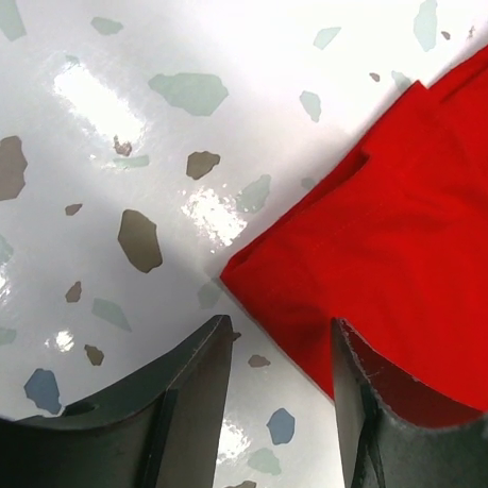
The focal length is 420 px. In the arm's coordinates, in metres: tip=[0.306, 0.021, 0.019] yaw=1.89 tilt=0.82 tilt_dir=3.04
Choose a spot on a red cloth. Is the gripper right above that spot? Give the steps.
Red cloth: pixel (469, 236)
Going straight down, the gripper lands at: (272, 321)
Gap right in the image ≈ 0.097 m
Gap up in the image ≈ 0.030 m
Image right, in the arm's axes = (cos(yaw), sin(yaw)) = (cos(1.89), sin(1.89)) = (-0.314, 0.949)
Image up, in the arm's axes = (-sin(yaw), cos(yaw)) = (-0.949, -0.314)
Move = gap right × image right + gap up × image up = 0.097 × (-0.314, 0.949) + 0.030 × (-0.949, -0.314) = (-0.059, 0.083) m
New position = tip + move = (0.306, 0.021) + (-0.059, 0.083) = (0.247, 0.104) m
Length of the move = √((-0.059)² + 0.083²) = 0.102 m
Lined up (within 0.02 m)? 0.102 ≥ 0.02, so no
